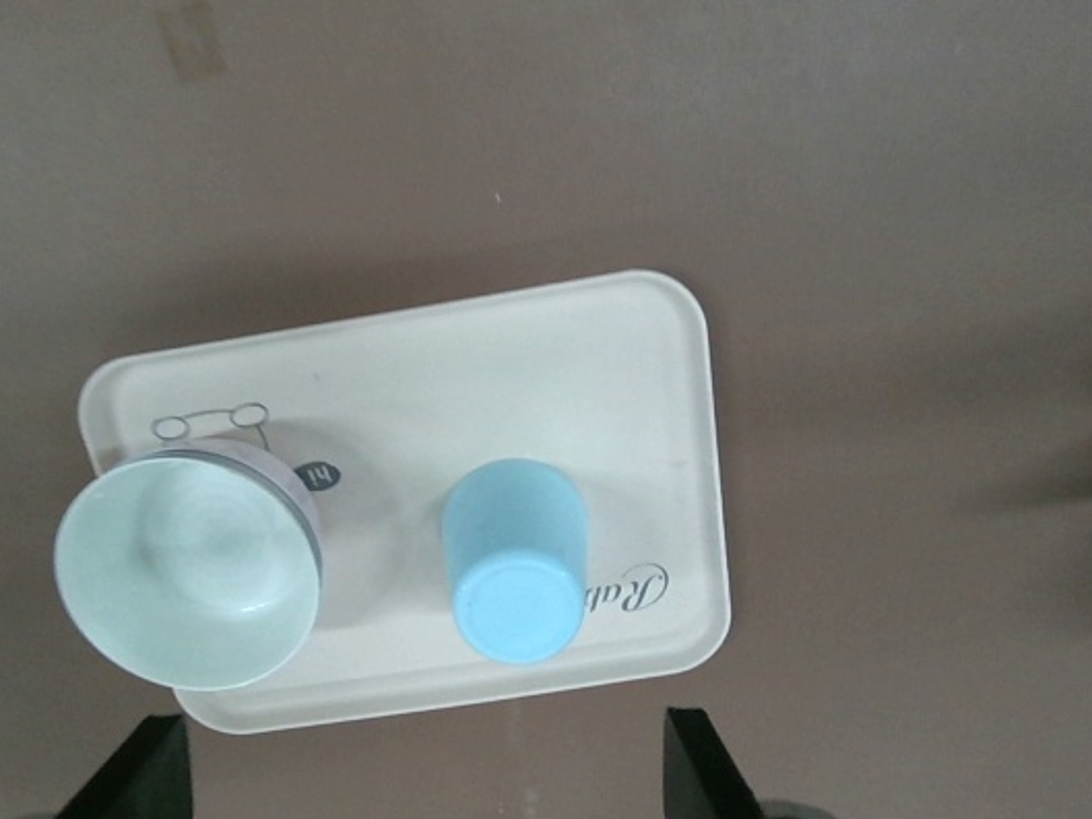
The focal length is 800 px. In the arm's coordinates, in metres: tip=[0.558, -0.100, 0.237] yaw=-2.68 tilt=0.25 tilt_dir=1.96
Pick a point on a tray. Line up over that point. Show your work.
Tray: at (434, 382)
Where the gripper would land: (467, 385)
Offset right in the picture ≈ -0.016 m
Offset up in the picture ≈ 0.002 m
Picture right, in the arm's axes = (cos(yaw), sin(yaw)) = (cos(-2.68), sin(-2.68)) = (-0.895, -0.445)
Picture up, in the arm's axes = (-sin(yaw), cos(yaw)) = (0.445, -0.895)
Move = offset right × picture right + offset up × picture up = -0.016 × (-0.895, -0.445) + 0.002 × (0.445, -0.895) = (0.015, 0.005) m
Goal = tip + move = (0.558, -0.100) + (0.015, 0.005) = (0.573, -0.095) m
Length of the move = √(0.015² + 0.005²) = 0.016 m
Lined up before the move (within 0.02 m)? 0.016 < 0.02, so yes
